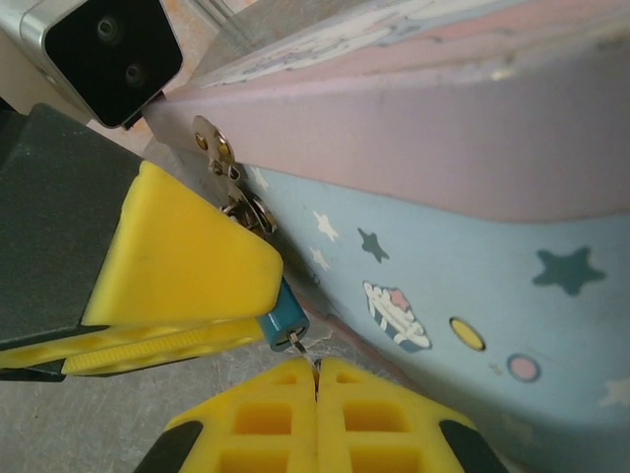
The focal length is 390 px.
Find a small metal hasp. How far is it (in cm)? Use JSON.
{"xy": [224, 168], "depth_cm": 9.6}
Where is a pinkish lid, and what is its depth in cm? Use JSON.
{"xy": [443, 129], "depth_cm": 3.6}
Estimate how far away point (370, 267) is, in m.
0.071
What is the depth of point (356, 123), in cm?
4.6
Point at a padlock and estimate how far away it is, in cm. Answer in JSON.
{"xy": [283, 323], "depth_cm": 9.1}
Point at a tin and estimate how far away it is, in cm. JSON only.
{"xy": [443, 277], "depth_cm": 5.3}
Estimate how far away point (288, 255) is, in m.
0.106
